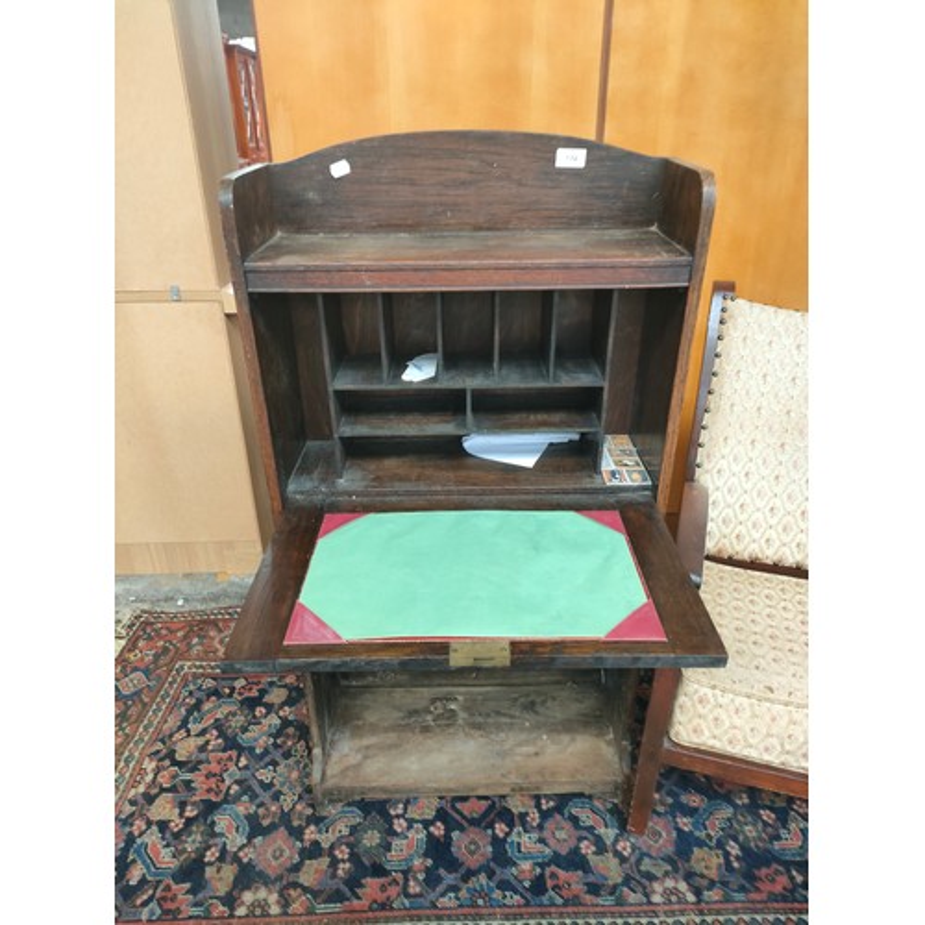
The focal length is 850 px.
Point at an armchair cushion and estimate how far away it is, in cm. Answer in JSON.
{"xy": [757, 437], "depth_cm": 152.7}
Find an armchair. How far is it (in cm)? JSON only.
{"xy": [748, 550], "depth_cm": 155.1}
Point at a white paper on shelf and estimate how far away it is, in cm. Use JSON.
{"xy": [513, 446], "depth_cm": 149.4}
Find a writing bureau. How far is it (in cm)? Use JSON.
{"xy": [509, 359], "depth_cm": 143.4}
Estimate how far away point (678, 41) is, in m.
1.450
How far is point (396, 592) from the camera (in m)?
1.183
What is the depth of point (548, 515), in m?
1.329
